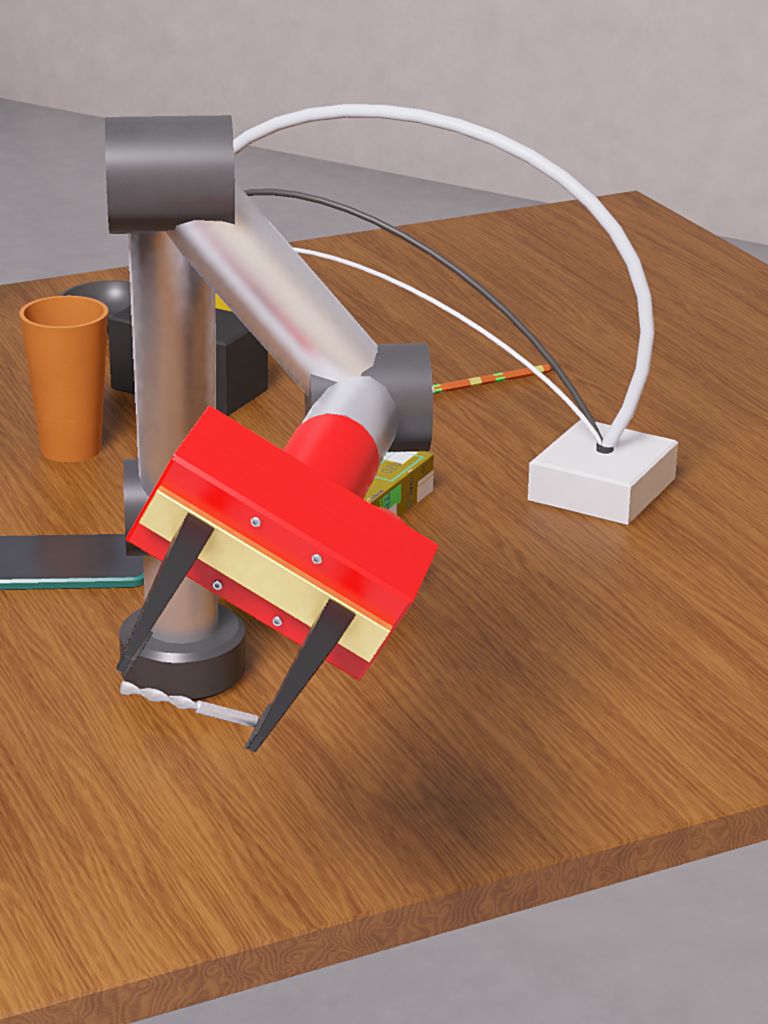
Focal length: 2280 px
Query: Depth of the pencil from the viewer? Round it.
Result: It's about 1.9 m away.
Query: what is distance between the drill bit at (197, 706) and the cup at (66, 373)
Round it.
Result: Just about 0.8 m.
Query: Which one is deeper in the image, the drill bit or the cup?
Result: The farther one is the cup.
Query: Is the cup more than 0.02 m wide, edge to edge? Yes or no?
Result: Yes.
